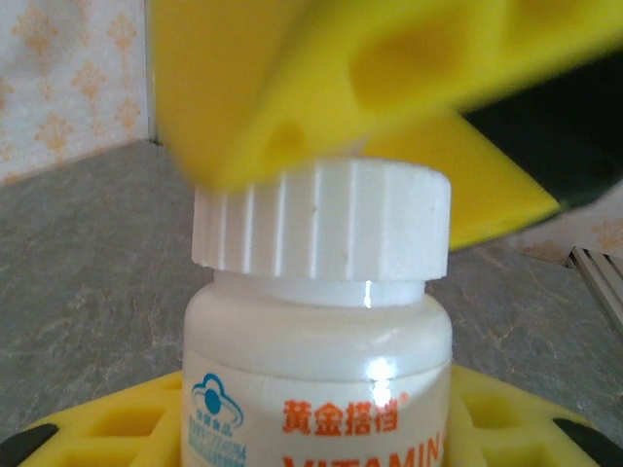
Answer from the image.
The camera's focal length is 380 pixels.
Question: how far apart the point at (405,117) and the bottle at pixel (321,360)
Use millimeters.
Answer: 33mm.

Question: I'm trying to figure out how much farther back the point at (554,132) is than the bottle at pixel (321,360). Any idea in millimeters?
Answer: 50mm.

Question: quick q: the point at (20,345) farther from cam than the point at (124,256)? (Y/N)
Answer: N.

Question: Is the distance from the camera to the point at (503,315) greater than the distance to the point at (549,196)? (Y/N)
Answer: Y.

